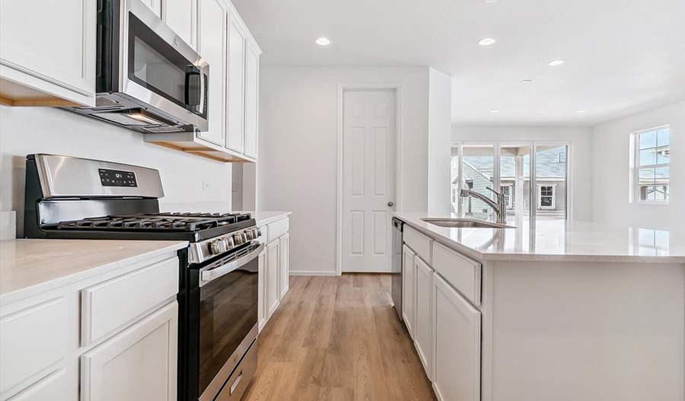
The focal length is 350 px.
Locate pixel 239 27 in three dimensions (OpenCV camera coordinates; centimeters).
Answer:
(-76, -128, 258)

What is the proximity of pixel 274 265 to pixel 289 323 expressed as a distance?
0.47 m

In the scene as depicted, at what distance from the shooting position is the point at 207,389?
4.07ft

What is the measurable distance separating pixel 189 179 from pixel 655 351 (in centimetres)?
253

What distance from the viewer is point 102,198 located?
1493 mm

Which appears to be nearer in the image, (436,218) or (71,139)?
(71,139)

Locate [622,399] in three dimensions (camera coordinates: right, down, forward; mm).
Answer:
(859, 613, 1070)

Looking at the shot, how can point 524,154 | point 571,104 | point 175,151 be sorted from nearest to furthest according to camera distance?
point 175,151 < point 571,104 < point 524,154

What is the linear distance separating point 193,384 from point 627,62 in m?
5.14

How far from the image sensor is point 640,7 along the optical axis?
2.84 m

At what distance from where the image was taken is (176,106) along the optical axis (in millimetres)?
1647

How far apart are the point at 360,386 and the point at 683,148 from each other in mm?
6586

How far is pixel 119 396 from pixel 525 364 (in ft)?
3.73

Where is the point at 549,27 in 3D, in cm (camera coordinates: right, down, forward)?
(191, -159, 321)

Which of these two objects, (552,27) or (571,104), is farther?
(571,104)

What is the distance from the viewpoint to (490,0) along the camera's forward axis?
2.77m

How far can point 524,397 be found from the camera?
3.52ft

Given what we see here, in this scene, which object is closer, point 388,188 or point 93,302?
point 93,302

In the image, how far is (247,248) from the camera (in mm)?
1616

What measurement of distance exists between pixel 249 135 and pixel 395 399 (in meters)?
2.17

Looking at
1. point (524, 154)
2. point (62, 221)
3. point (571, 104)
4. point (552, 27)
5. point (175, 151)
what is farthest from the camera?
point (524, 154)

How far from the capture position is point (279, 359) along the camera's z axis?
2.09 meters

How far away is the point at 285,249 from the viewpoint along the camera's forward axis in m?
2.99
